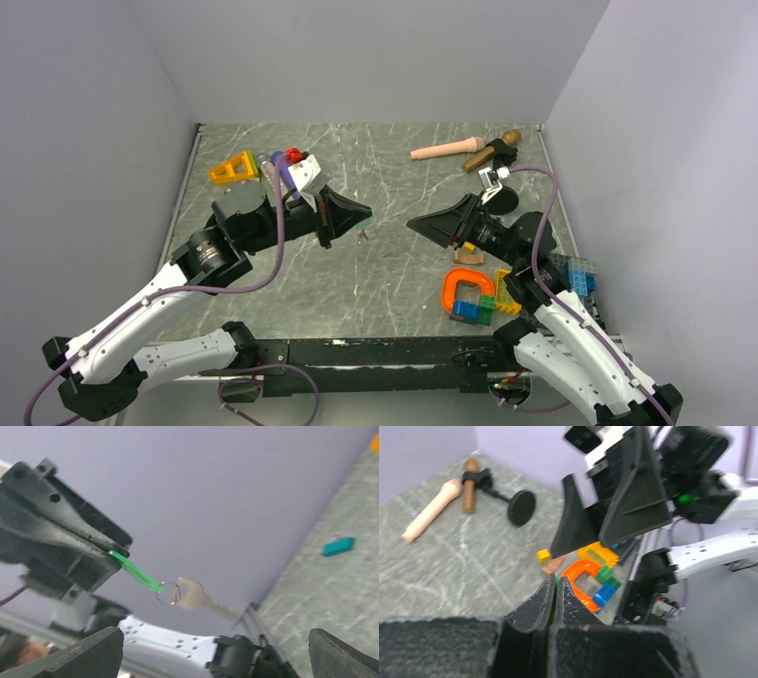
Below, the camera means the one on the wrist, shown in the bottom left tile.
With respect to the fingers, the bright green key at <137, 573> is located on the left.
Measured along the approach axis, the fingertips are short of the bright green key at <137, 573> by 6.5 cm.
